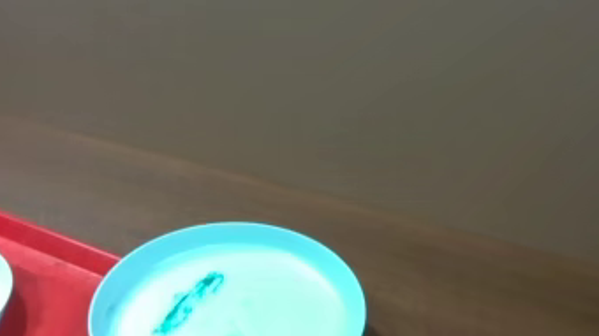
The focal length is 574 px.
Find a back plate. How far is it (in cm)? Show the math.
Pixel: (233, 315)
Opposite edges: (88, 320), (365, 320)
Size in the image = 365 - 88 = 277 px
Real size ≈ 18.4 cm
Distance = focal length × real size / size in the image = 574 × 18.4 / 277 = 38.1 cm
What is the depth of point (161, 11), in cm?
65.6
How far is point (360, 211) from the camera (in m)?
0.642
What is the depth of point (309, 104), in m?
0.638
